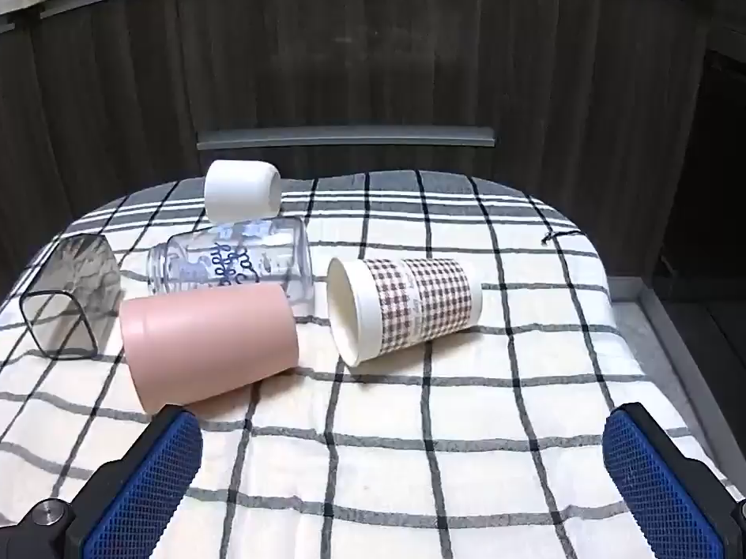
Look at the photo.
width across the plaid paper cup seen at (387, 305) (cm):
6
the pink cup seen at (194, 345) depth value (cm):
26
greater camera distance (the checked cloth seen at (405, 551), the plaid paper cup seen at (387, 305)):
plaid paper cup
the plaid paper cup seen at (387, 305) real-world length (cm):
11
